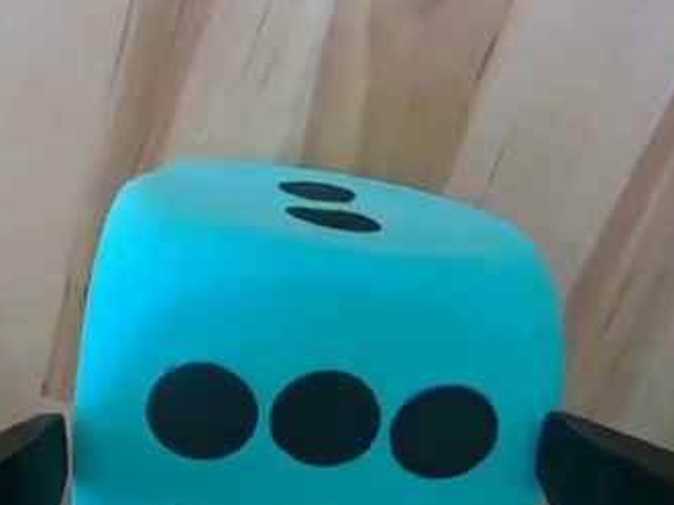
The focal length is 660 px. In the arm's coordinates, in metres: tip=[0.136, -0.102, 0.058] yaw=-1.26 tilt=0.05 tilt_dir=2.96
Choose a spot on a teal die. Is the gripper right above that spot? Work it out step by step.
Teal die: at (312, 408)
Where the gripper would land: (307, 436)
Error right in the image ≈ 0.000 m
Error up in the image ≈ 0.010 m
Image right, in the arm's axes = (cos(yaw), sin(yaw)) = (cos(-1.26), sin(-1.26)) = (0.306, -0.952)
Image up, in the arm's axes = (-sin(yaw), cos(yaw)) = (0.952, 0.306)
Move = error right × image right + error up × image up = 0.000 × (0.306, -0.952) + 0.010 × (0.952, 0.306) = (0.010, 0.003) m
New position = tip + move = (0.136, -0.102) + (0.010, 0.003) = (0.146, -0.099) m
Length of the move = √(0.010² + 0.003²) = 0.010 m
Lined up (within 0.02 m)? 0.010 < 0.02, so yes
